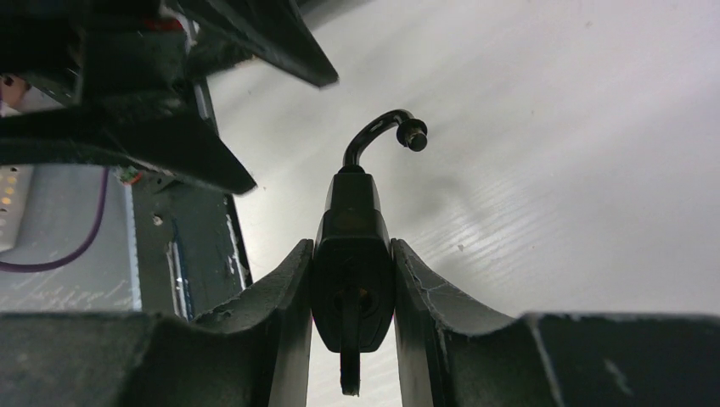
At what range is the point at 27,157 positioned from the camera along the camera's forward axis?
0.528 feet

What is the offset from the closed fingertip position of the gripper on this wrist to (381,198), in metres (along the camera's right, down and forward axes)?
(0.017, -0.021, 0.100)

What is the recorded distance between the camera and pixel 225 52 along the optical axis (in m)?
0.365

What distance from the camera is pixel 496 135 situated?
22.5 cm

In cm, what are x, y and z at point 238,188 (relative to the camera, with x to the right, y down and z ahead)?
(-6.6, -0.9, 20.2)

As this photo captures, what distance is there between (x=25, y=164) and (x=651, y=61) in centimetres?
31.6

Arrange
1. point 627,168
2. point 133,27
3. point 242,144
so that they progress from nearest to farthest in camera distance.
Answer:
1. point 133,27
2. point 627,168
3. point 242,144

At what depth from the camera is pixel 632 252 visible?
6.98 inches

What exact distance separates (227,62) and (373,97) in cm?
17.8

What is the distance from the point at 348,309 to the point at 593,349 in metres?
0.086

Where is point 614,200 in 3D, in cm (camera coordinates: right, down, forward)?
(13.1, -0.2, 18.7)

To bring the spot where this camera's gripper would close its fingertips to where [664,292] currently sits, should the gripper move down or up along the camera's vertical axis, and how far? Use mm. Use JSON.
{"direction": "down", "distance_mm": 24}

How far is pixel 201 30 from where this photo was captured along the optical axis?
0.397m

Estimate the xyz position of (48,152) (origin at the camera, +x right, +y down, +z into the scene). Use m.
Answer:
(-0.139, -0.024, 0.163)

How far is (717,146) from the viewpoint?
0.174m

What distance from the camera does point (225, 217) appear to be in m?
0.313

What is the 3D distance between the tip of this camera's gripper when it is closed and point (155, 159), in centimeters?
11.1

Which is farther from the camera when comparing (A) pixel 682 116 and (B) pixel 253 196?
(B) pixel 253 196

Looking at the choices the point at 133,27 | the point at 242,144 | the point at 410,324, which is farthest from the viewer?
the point at 242,144

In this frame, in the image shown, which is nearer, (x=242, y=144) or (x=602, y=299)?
(x=602, y=299)

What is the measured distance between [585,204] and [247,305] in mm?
183

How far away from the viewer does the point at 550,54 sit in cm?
22.3

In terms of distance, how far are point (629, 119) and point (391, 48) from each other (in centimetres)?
16.6

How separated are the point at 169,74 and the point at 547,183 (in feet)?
0.712

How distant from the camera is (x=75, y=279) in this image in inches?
15.37

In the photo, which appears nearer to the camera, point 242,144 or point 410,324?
point 410,324

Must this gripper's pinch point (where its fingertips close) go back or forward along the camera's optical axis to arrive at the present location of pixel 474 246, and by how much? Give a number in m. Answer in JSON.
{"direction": "forward", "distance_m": 0.063}
